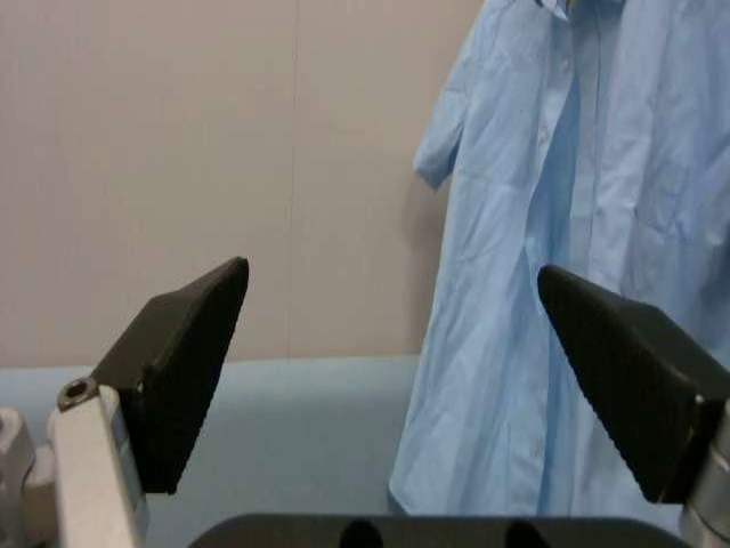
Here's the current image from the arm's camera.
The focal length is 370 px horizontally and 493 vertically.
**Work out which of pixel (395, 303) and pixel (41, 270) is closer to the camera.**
Pixel (41, 270)

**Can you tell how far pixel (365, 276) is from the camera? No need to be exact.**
Around 74 cm

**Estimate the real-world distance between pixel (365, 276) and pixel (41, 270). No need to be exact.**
Around 53 cm

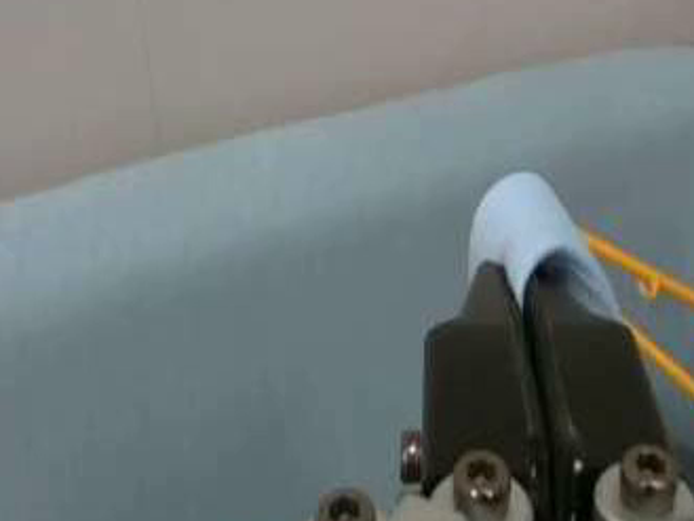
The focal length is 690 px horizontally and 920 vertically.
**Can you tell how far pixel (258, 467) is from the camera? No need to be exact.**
Around 60 cm

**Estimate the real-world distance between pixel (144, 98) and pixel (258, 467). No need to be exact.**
Around 25 cm

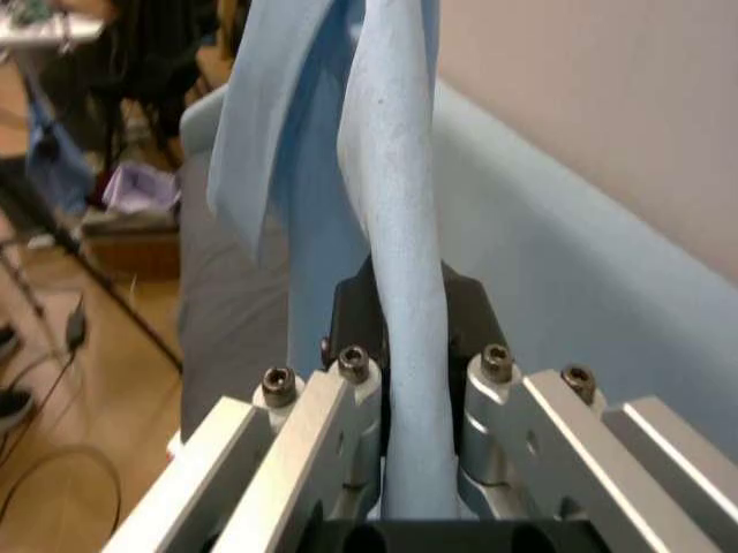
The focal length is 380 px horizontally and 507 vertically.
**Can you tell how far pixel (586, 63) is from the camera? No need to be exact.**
Around 64 cm

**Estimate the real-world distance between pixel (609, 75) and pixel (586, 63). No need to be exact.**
Around 5 cm

